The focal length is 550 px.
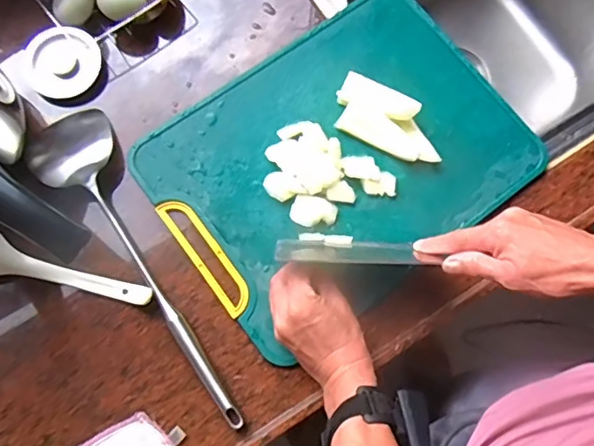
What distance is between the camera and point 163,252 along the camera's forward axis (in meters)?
0.588

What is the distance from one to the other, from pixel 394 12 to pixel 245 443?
0.517 m

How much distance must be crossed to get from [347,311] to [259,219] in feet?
0.467

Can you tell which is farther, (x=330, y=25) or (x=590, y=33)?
(x=590, y=33)

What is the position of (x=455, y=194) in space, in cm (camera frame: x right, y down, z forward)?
(17.7, -3.2, 61.7)

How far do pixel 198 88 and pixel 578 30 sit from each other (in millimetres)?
609

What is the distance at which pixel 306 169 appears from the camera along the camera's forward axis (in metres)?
0.608

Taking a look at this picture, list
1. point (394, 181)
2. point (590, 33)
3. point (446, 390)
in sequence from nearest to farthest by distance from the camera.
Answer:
point (394, 181)
point (590, 33)
point (446, 390)

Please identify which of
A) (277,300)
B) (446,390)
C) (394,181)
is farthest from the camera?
(446,390)

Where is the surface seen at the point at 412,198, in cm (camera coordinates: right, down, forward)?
(12.8, -2.8, 61.4)

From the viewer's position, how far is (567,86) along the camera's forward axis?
89.6cm

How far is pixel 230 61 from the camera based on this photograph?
0.649 metres

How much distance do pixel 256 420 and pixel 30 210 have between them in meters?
0.294

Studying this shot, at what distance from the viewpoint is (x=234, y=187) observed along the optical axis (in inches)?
23.91

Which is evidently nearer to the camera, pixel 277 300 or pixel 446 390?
pixel 277 300

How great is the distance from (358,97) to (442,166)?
122 millimetres

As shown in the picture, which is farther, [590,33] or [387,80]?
[590,33]

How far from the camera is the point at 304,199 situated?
598mm

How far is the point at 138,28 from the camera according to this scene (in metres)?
0.650

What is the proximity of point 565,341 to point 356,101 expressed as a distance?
403 mm

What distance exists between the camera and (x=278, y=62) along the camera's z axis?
64.5 centimetres

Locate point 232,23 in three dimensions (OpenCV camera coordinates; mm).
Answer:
(-77, -238, 657)

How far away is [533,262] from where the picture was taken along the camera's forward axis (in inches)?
18.23
